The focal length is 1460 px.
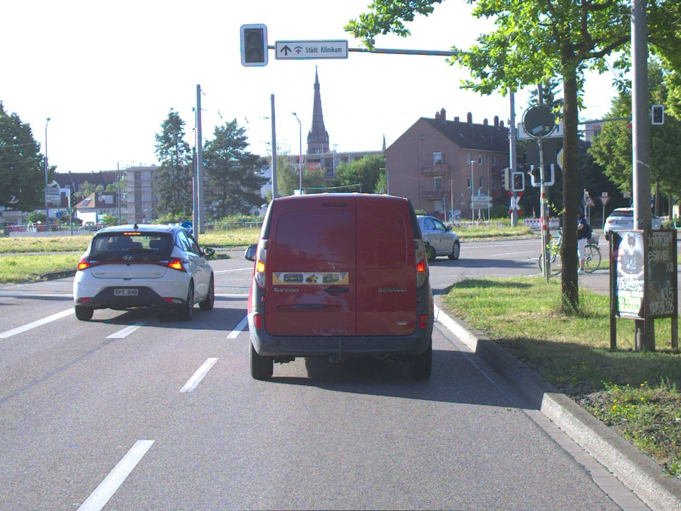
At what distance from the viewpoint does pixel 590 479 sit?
8.73 metres

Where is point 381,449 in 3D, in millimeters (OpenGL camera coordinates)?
(285, -1319, -9966)

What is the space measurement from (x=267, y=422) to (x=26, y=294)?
1872cm

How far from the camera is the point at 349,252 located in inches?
515

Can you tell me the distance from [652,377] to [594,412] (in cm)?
180

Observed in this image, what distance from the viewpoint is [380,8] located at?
2071 centimetres

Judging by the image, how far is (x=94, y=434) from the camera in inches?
407

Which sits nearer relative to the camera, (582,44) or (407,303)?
(407,303)

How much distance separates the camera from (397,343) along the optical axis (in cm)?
1312

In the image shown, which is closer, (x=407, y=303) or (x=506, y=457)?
(x=506, y=457)

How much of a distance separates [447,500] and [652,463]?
1315 mm

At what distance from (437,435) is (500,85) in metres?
11.0

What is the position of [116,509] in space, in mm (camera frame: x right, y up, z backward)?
(-1197, -1347, -7806)

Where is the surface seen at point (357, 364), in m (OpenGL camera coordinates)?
(0.15, -0.97, -13.08)

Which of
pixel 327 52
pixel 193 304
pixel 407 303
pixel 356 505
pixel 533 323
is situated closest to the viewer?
pixel 356 505

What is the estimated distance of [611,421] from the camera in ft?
33.7

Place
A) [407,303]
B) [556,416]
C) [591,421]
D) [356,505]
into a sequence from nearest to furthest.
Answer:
[356,505], [591,421], [556,416], [407,303]

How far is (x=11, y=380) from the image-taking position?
1389 cm

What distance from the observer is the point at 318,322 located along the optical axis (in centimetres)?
1315

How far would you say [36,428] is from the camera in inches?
422

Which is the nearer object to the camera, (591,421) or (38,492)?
(38,492)

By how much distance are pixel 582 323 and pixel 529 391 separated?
215 inches

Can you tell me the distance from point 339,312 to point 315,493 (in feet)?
16.2
